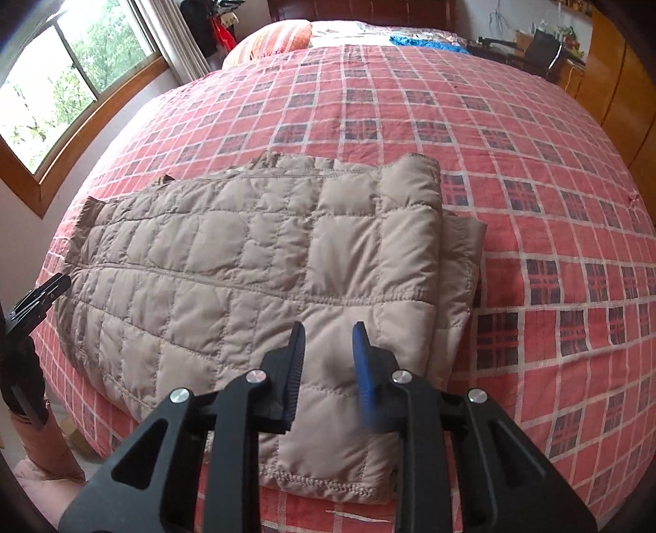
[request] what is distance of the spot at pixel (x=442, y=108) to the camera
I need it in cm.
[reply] 27.0 cm
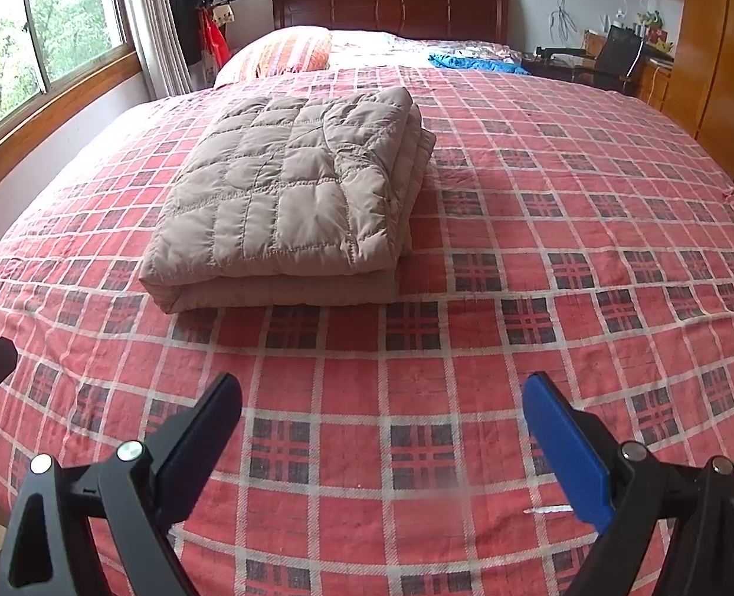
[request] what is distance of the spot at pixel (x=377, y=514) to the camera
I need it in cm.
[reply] 18.9 cm
